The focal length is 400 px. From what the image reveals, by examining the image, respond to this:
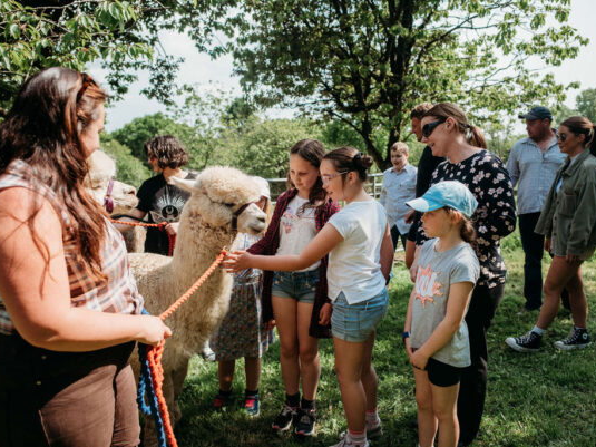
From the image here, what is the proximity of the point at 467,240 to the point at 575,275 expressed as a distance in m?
2.60

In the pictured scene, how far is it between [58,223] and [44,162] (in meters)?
0.20

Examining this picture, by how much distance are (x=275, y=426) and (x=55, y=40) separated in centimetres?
511

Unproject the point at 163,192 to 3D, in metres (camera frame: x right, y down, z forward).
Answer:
(-1.26, -0.29, 3.76)

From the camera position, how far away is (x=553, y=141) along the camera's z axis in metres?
5.15

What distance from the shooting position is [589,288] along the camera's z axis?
6.01 metres

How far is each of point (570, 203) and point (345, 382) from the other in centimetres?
308

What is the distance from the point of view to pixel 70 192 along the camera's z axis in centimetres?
120

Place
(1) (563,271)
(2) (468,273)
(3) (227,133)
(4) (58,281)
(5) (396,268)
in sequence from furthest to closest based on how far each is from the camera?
(3) (227,133) > (5) (396,268) > (1) (563,271) > (2) (468,273) > (4) (58,281)

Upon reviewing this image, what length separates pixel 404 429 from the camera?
299 centimetres

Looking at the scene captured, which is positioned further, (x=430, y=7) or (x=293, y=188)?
(x=430, y=7)

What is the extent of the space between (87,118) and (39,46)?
11.9 feet

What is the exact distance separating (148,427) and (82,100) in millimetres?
2325

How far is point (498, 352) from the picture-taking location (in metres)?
4.14

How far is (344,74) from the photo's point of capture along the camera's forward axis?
10.3 metres

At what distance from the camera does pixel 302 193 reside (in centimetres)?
288

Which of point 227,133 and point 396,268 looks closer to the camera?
point 396,268

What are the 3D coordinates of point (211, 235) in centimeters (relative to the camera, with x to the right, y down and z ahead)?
(-56, 8, 259)

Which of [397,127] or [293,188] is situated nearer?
[293,188]

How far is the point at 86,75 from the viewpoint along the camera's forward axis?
4.38 ft

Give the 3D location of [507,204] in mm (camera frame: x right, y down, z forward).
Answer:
(1269, -114, 2406)

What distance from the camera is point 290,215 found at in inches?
113

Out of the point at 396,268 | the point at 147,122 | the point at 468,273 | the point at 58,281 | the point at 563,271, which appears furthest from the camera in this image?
the point at 147,122
